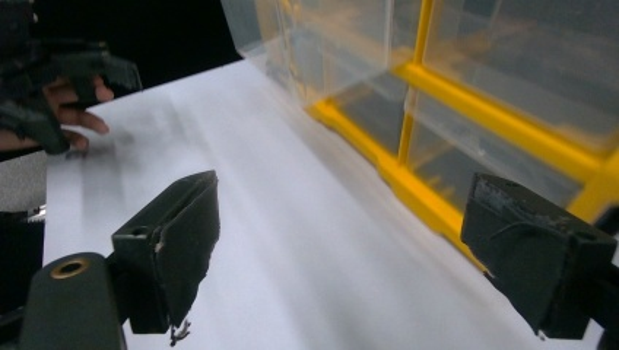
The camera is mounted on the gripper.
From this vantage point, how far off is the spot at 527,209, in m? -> 0.072 m
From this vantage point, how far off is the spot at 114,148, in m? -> 0.382 m
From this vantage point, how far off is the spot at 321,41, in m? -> 0.190 m
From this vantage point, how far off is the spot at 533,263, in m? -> 0.070 m
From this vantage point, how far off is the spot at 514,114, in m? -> 0.167 m
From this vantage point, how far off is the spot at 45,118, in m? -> 0.240 m
